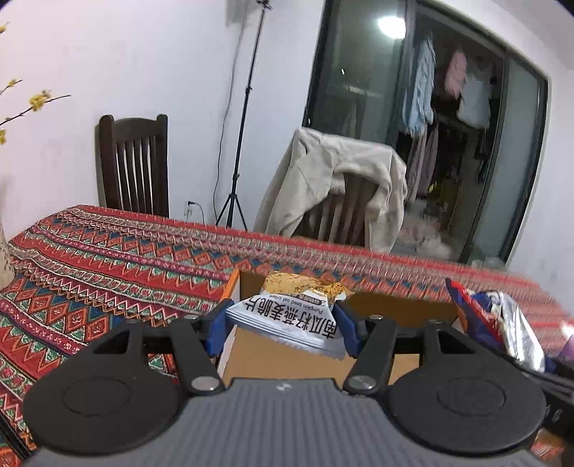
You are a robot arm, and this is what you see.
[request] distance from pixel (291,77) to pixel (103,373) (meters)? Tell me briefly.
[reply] Approximately 1.81 metres.
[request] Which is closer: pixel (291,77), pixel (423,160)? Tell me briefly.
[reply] It's pixel (291,77).
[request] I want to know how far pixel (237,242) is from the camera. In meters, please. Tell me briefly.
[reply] Estimated at 0.51 metres.
